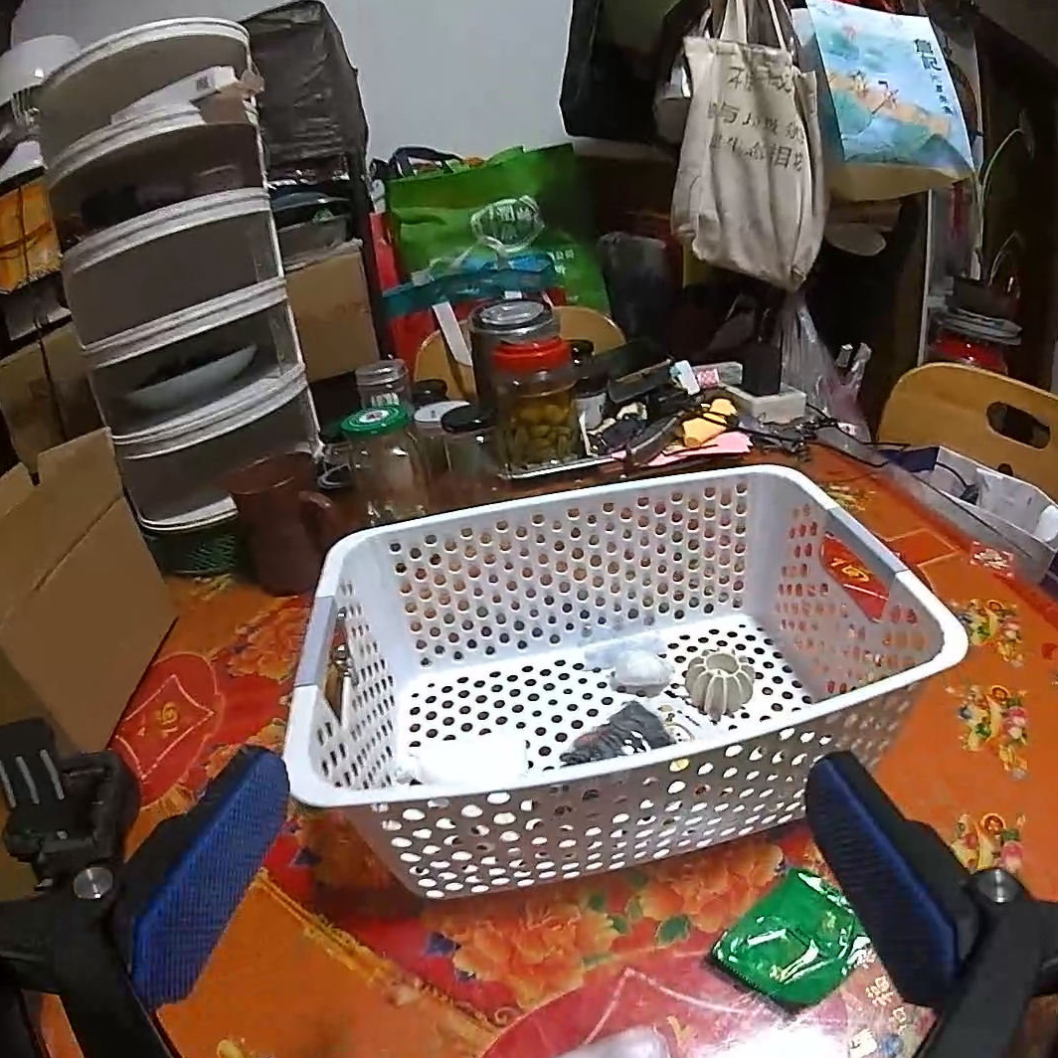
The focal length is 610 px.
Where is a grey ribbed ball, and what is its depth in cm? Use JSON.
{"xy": [718, 683], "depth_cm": 38.3}
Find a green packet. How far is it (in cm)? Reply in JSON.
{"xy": [788, 942], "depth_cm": 24.8}
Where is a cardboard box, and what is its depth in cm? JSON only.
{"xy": [37, 604], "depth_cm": 33.0}
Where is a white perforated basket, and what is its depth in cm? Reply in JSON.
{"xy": [365, 584], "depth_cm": 38.2}
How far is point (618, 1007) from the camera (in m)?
0.248
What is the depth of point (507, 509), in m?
0.398
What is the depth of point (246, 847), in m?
0.092
